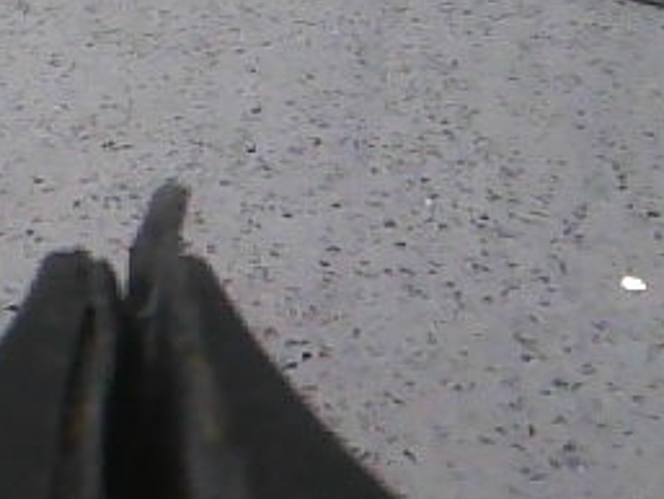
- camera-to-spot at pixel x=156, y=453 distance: 10.0 cm
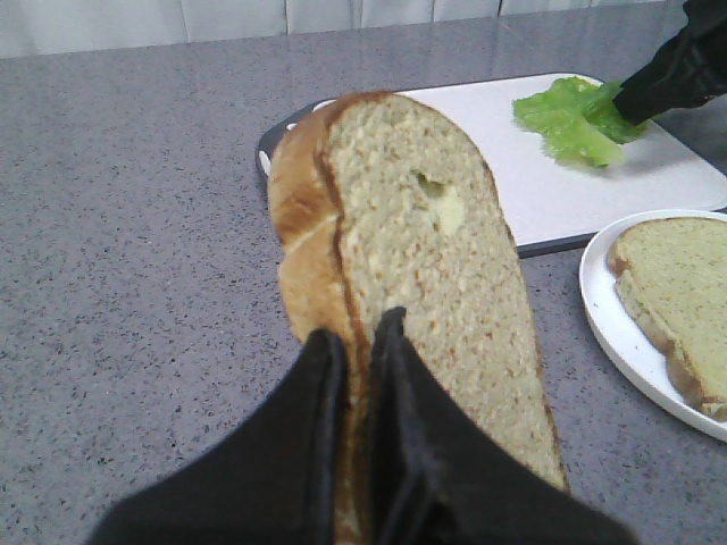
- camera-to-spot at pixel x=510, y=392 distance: 16.3 cm
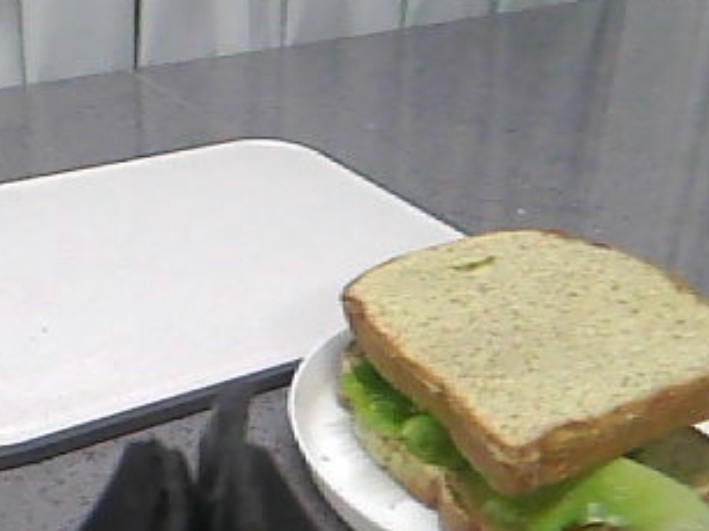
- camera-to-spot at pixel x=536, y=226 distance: 64.6 cm
